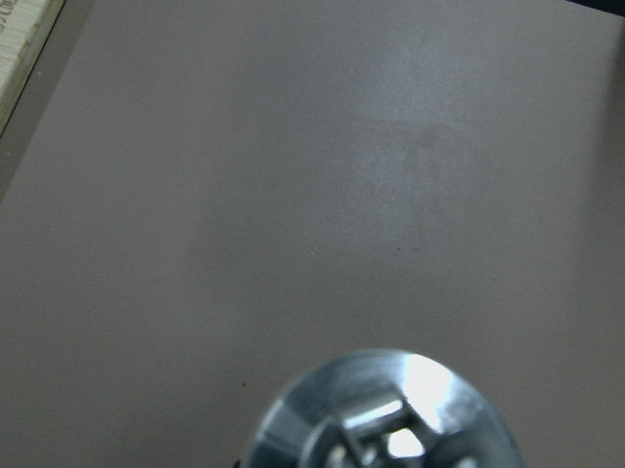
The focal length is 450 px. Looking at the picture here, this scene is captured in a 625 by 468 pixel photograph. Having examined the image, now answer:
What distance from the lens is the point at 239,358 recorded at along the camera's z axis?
27.7 centimetres

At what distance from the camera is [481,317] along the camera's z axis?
290 millimetres

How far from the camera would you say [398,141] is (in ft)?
1.040

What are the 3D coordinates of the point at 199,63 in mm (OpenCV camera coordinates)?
(-82, -121, 324)

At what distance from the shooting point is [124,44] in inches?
12.77

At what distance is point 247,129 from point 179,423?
19.4cm

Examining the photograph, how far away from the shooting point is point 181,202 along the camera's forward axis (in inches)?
11.76

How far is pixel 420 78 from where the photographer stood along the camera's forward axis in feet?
1.083

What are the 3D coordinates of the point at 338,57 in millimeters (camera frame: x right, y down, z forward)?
(18, -129, 331)

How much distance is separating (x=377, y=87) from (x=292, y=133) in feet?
0.235

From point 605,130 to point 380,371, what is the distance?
0.797 feet

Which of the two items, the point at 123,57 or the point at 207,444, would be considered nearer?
the point at 207,444

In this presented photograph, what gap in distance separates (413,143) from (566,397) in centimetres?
19.1

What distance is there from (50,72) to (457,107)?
29.0cm

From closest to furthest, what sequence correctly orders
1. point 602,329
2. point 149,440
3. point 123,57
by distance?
point 149,440, point 602,329, point 123,57

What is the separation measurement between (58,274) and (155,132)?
11.2 cm

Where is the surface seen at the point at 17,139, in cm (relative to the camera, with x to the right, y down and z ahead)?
(-20.0, -6.3, 30.3)

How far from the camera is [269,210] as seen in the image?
0.301 metres

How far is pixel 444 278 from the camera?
29.5 centimetres

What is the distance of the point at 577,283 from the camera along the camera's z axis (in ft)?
0.979

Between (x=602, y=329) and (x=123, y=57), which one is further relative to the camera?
(x=123, y=57)

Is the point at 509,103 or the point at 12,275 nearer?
the point at 12,275

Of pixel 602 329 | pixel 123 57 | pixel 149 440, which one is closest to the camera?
pixel 149 440
